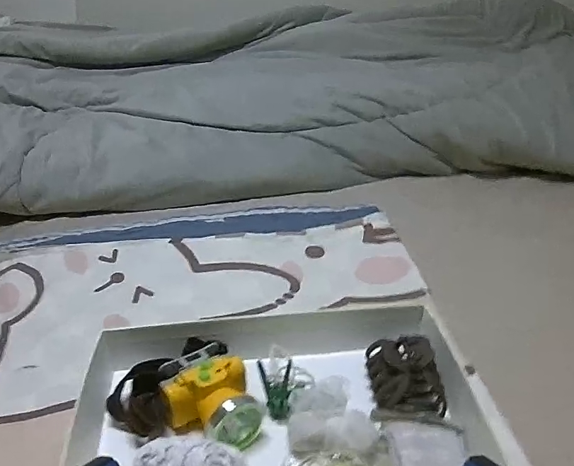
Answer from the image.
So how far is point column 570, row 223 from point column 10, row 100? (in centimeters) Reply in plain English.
Point column 570, row 223 and point column 10, row 100 are 99.3 centimeters apart.
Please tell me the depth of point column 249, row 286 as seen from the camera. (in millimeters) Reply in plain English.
The camera is separated from point column 249, row 286 by 609 millimeters.
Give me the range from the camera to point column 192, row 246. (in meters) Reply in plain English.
The camera is separated from point column 192, row 246 by 0.653 meters.
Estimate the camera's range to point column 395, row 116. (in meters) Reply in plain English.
Point column 395, row 116 has a depth from the camera of 0.870 meters.
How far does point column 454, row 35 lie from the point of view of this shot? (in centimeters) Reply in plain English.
From where the picture was taken, point column 454, row 35 is about 108.3 centimeters away.
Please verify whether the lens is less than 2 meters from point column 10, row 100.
Yep
